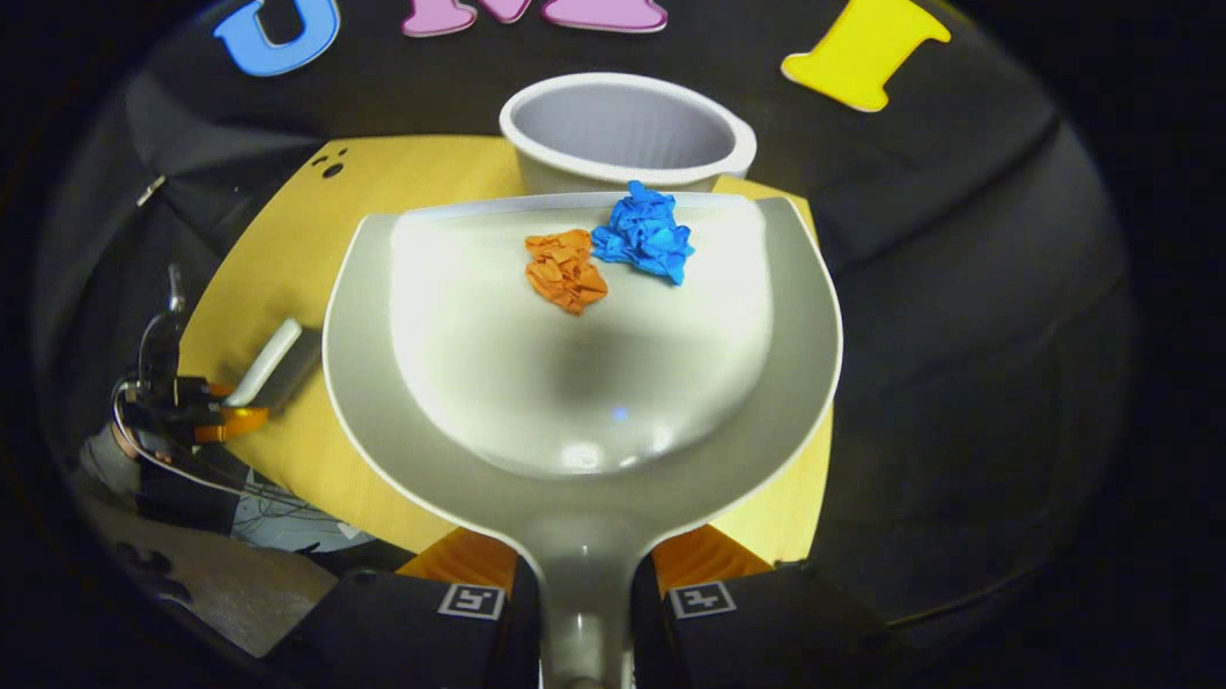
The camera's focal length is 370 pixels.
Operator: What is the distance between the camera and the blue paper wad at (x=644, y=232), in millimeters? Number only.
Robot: 161
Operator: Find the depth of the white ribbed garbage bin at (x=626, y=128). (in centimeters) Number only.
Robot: 40.5
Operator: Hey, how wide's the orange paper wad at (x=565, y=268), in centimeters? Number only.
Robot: 3.1
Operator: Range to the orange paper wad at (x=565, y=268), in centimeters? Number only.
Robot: 16.7
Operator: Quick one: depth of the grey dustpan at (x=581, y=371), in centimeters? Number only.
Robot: 15.6
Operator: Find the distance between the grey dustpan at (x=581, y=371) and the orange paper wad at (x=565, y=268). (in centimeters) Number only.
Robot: 5.3
